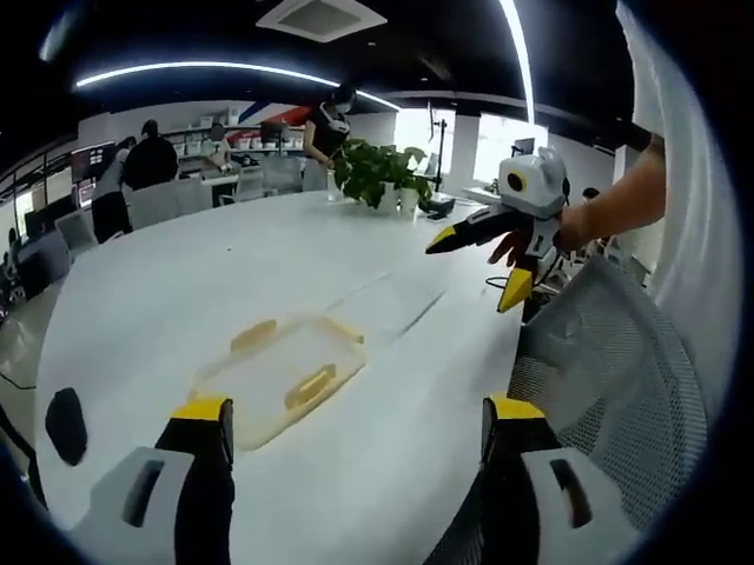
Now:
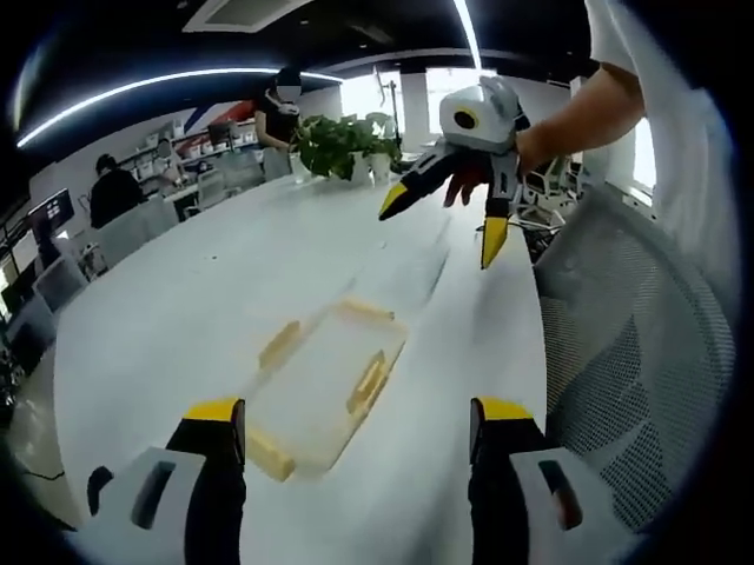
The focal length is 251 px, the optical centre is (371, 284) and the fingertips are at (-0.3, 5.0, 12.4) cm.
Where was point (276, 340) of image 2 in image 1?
[251, 331]
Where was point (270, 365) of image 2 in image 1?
[240, 351]
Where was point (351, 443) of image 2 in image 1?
[283, 435]
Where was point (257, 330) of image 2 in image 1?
[241, 320]
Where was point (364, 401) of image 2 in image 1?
[304, 403]
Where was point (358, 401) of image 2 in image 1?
[297, 401]
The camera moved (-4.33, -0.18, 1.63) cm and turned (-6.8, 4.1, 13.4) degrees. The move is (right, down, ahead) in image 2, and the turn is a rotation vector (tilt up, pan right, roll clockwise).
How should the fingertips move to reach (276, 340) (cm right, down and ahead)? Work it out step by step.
In image 1: (251, 331)
Lens distortion: too large to triangulate
Estimated depth ≈ 22.2 cm
Right of the camera ≈ -9.0 cm
Down from the camera ≈ 5.3 cm
Offset = (right, down, depth) - fingertips = (-9.0, 5.3, 22.2) - (-0.3, 5.0, 12.4) = (-8.7, 0.3, 9.8) cm
Would closing now pinch that exact spot? no
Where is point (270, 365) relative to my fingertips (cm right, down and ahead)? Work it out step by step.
In image 1: (240, 351)
Lens distortion: too large to triangulate
Estimated depth ≈ 22.4 cm
Right of the camera ≈ -9.9 cm
Down from the camera ≈ 8.0 cm
Offset = (right, down, depth) - fingertips = (-9.9, 8.0, 22.4) - (-0.3, 5.0, 12.4) = (-9.6, 3.0, 10.0) cm
Would closing now pinch that exact spot? no
